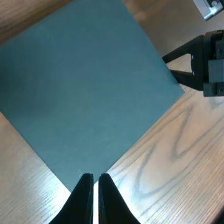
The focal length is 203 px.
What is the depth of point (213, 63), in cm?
22.9
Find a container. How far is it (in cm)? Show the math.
Pixel: (75, 93)
Edge pixels: (35, 24), (131, 145)
Apparent size = sqrt((131 - 35)**2 + (145 - 24)**2) = 154 px
Real size ~ 17.7 cm
Distance from the camera = focal length * real size / apparent size = 203 * 17.7 / 154 = 23.3 cm
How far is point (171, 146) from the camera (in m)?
0.365
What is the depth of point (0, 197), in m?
0.273
